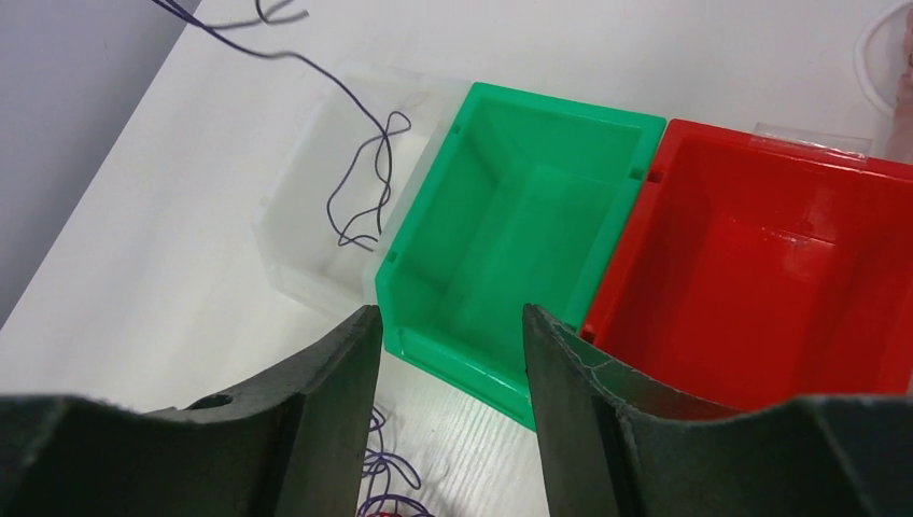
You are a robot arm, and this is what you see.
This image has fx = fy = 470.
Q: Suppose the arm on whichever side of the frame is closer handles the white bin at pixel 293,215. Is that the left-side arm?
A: yes
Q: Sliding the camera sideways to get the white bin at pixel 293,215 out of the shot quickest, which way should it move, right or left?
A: right
